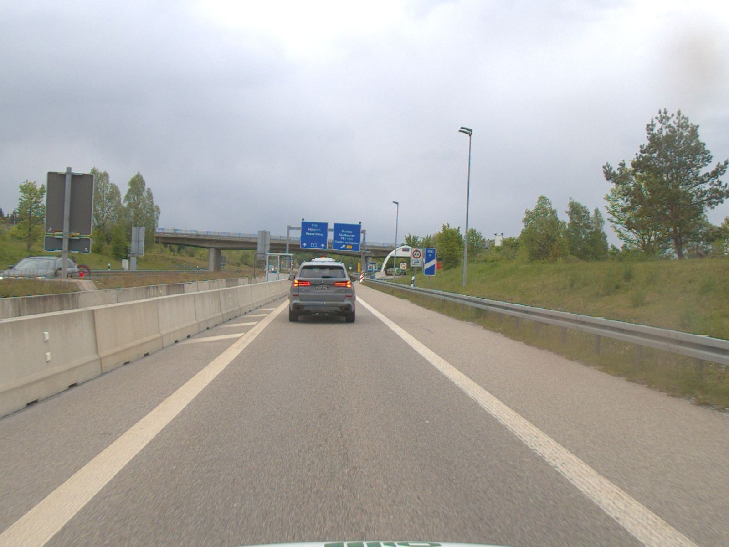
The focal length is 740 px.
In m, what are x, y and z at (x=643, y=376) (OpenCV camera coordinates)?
(4.26, 1.50, 11.40)

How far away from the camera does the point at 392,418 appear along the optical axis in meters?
7.72

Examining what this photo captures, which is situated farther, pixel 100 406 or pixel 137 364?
pixel 137 364

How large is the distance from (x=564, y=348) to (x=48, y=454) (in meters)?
11.2

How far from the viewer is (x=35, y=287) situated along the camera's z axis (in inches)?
686

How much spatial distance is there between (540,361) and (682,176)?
1123 inches

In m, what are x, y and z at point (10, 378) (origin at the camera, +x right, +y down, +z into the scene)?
(-3.65, 1.03, 7.50)

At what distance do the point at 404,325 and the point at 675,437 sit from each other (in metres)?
14.3

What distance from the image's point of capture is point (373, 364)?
12.2 m

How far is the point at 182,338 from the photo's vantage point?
50.6ft

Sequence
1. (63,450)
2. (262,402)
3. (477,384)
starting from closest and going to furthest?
1. (63,450)
2. (262,402)
3. (477,384)

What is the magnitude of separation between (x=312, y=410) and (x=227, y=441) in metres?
1.61

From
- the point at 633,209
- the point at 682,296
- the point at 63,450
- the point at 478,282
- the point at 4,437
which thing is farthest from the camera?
the point at 478,282

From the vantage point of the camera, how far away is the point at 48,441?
635 cm

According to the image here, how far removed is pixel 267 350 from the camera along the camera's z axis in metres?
14.1

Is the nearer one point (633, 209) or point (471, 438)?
point (471, 438)

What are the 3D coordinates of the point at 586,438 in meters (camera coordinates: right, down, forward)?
(2.08, 1.47, 6.97)

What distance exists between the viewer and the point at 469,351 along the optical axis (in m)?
14.7

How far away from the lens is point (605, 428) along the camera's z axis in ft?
24.5

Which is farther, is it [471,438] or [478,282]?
[478,282]

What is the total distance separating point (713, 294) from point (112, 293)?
17.3 metres

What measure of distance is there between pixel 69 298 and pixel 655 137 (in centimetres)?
2989

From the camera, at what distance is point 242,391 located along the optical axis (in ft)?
30.4
